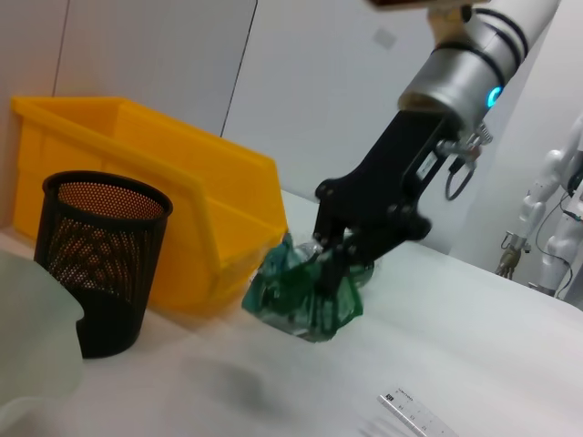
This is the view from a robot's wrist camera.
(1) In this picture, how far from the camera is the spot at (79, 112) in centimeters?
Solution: 52.1 cm
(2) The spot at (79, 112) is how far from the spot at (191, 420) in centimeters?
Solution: 31.2 cm
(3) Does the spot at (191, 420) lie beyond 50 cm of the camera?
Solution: no
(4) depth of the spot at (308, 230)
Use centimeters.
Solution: 75.5 cm
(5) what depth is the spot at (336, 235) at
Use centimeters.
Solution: 37.2 cm
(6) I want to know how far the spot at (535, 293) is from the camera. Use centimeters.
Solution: 79.1 cm
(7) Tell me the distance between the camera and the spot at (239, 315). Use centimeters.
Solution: 49.1 cm
